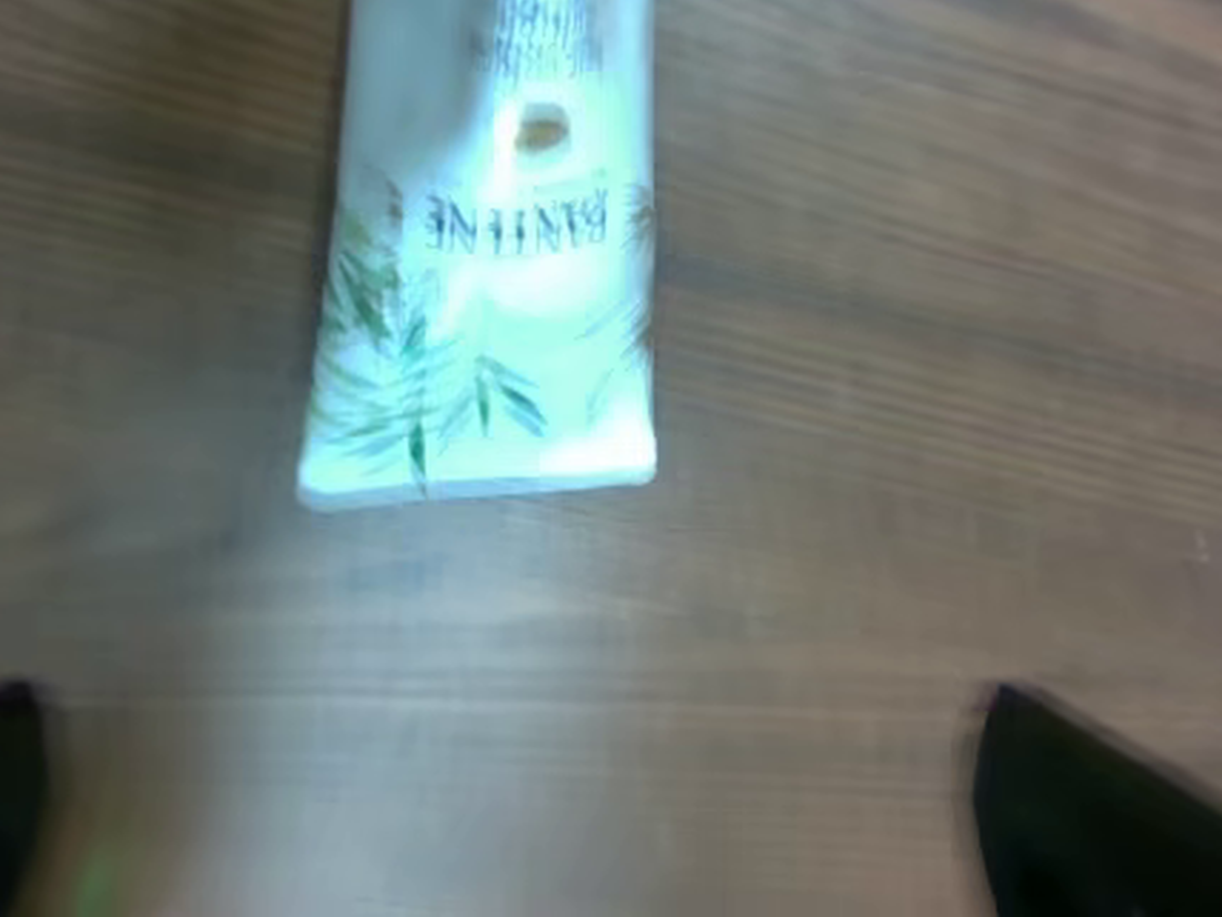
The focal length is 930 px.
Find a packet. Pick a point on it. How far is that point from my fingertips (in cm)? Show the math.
Where the fingertips would meet: pixel (487, 734), depth: about 9.5 cm
Packet: pixel (483, 347), depth: about 16.6 cm
Ahead = object depth - fingertip depth = 16.6 - 9.5 = 7.1 cm
Right of the fingertips: about -0.1 cm
Down from the fingertips: about -4.4 cm
Total distance = sqrt(ahead^2 + right^2 + down^2) = sqrt(7.1^2 + (-0.1)^2 + (-4.4)^2) = 8.4 cm
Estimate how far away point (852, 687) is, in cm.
25.0
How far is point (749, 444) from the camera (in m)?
0.214
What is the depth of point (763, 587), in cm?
23.3
